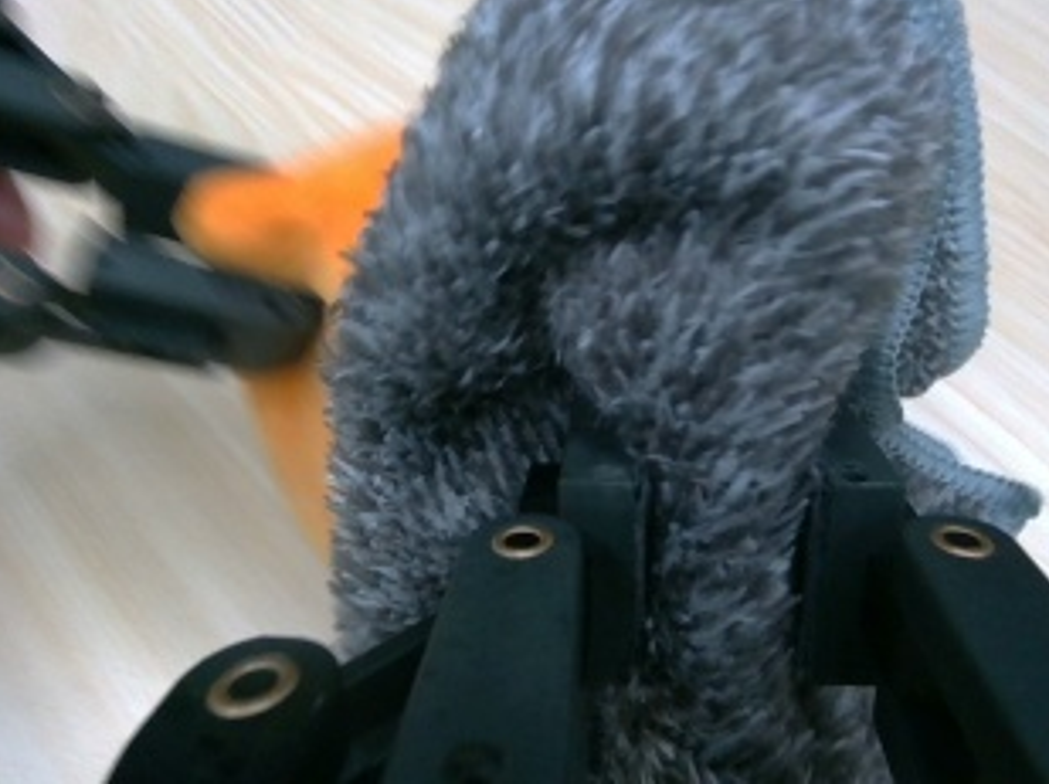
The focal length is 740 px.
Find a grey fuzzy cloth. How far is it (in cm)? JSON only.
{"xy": [677, 232], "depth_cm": 7.2}
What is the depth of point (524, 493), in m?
0.086
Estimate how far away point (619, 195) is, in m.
0.070
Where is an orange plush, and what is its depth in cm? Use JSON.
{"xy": [273, 222], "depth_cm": 12.5}
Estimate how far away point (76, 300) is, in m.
0.112
